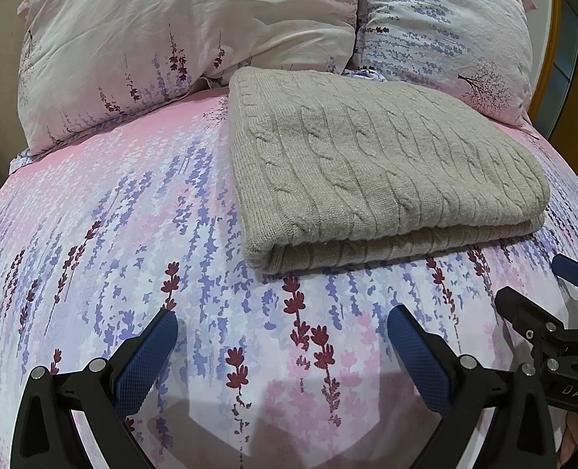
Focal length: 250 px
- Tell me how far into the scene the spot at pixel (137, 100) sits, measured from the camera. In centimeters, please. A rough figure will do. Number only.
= 24
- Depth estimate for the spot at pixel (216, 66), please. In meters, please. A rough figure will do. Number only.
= 0.24
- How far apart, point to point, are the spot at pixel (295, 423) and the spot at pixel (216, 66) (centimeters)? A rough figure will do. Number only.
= 33
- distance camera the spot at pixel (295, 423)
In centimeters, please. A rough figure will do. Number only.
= 8
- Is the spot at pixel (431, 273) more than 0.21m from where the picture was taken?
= No.
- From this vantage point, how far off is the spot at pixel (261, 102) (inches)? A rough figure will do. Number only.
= 6
